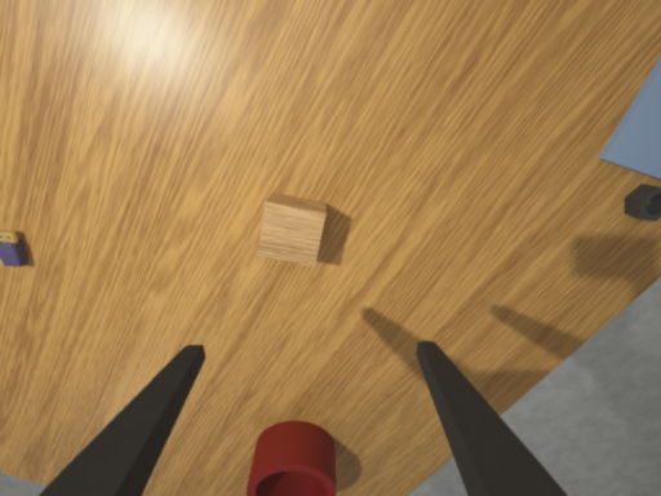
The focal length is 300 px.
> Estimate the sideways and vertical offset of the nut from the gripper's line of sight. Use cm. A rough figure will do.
25 cm to the right, 4 cm up
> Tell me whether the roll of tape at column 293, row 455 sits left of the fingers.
yep
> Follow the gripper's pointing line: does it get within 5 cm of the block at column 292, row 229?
yep
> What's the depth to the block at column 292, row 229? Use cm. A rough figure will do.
approx. 22 cm
